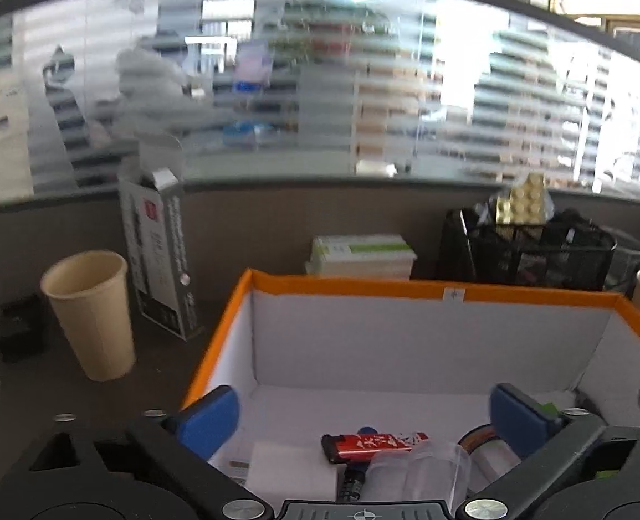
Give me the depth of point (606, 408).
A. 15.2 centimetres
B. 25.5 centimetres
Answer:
B.
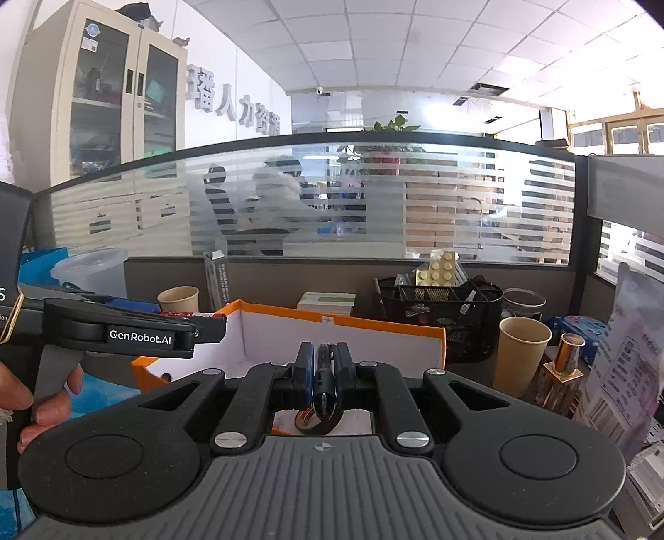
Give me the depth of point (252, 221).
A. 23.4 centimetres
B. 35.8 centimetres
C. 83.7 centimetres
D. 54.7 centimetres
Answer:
D.
